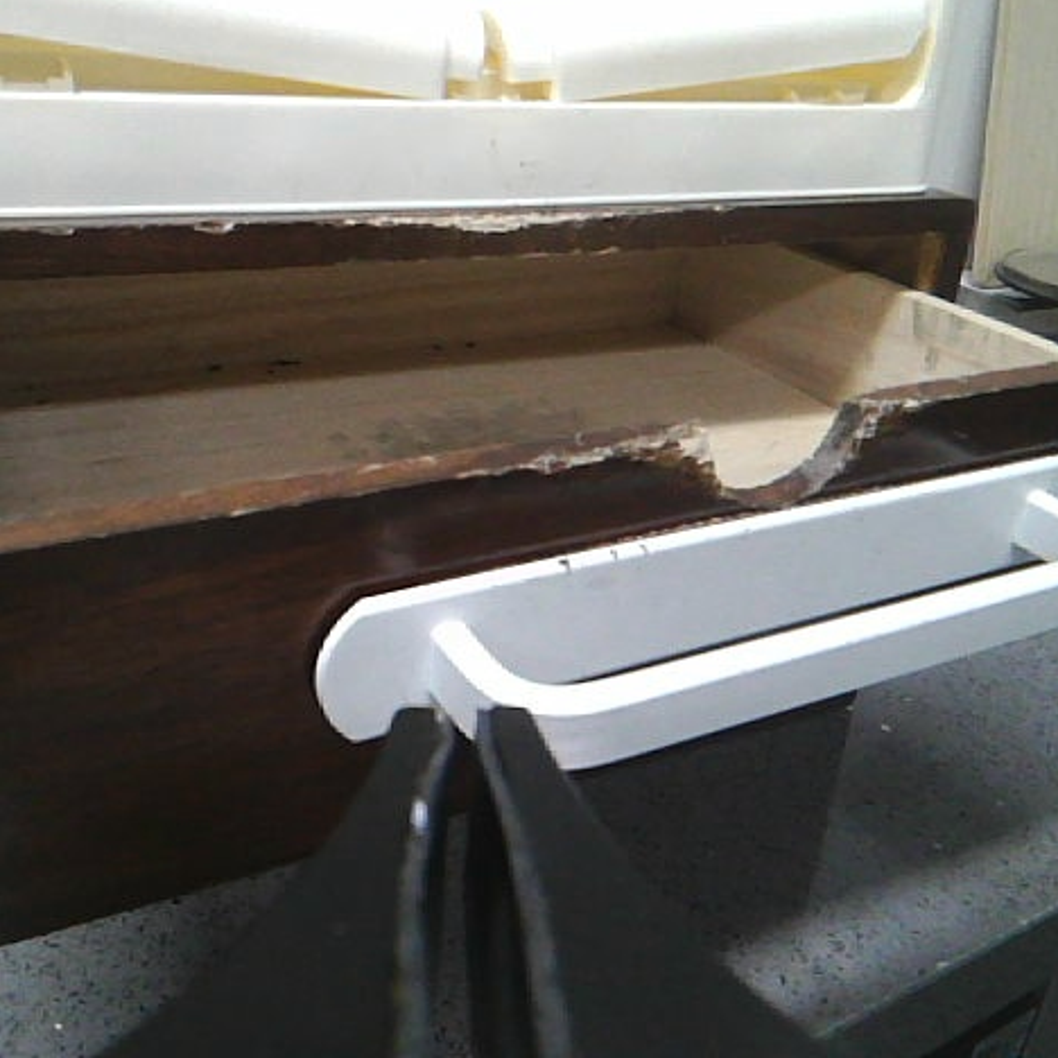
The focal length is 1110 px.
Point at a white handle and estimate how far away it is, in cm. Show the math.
Location: (880, 584)
Edge pixels: (702, 527), (743, 720)
Span in pixels = √((743 − 702)² + (720 − 527)²) = 197 px
Physical span ≈ 3.2 cm
Distance from the camera = focal length × physical span ÷ span in pixels = 1110 × 3.2 ÷ 197 = 18.0 cm
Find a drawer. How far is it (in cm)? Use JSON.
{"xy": [186, 441], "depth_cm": 35.0}
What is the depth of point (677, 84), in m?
0.314
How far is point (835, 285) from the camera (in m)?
0.410
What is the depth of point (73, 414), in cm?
36.1
